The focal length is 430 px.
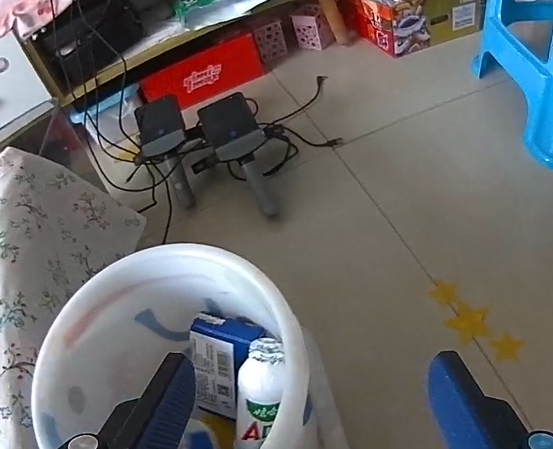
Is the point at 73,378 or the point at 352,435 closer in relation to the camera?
the point at 73,378

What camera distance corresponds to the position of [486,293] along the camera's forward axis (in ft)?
1.730

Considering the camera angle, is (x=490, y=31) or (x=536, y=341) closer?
(x=536, y=341)

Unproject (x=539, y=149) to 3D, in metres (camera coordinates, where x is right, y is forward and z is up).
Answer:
(0.450, 0.636, 0.137)

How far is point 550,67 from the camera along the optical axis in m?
0.553

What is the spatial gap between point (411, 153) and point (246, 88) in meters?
0.446

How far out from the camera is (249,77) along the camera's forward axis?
0.984m

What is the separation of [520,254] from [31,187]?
2.114 feet

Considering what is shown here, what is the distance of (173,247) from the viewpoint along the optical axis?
0.297 meters

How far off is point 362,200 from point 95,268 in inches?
16.53

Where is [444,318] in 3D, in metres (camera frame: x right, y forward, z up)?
(0.219, 0.523, -0.122)

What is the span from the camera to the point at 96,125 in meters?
0.862

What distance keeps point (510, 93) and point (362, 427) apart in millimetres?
712

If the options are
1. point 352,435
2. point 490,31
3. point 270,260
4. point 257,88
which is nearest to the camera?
point 352,435

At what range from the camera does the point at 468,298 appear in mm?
531

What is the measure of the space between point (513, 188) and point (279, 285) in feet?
1.335

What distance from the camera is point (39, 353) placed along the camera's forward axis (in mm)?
282

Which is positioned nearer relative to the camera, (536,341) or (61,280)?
(61,280)

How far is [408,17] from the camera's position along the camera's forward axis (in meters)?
0.854

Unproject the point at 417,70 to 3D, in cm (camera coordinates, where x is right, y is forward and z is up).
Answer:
(30.6, 87.6, 34.6)

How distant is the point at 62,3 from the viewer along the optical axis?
0.658 meters

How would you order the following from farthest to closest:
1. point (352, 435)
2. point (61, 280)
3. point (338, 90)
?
point (338, 90) > point (352, 435) > point (61, 280)

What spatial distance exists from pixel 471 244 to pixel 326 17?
659 mm
